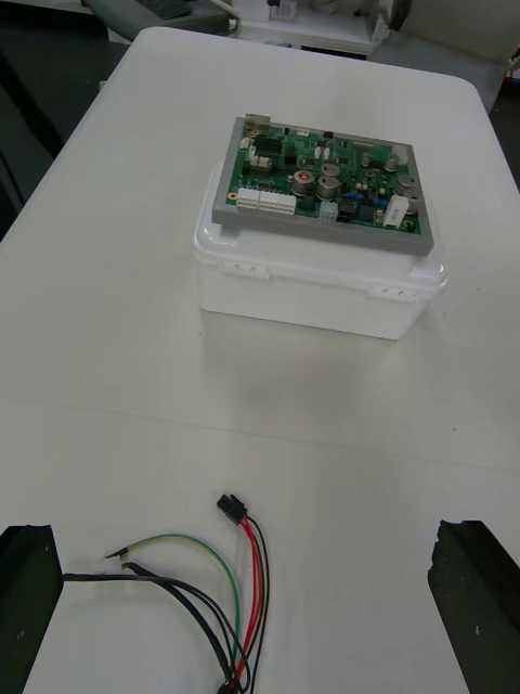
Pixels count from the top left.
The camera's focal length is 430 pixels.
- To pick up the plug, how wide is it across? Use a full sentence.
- Side to side, the width of the plug is about 1.7 cm.
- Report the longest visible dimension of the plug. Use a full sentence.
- The estimated length of the plug is 2.5 cm.
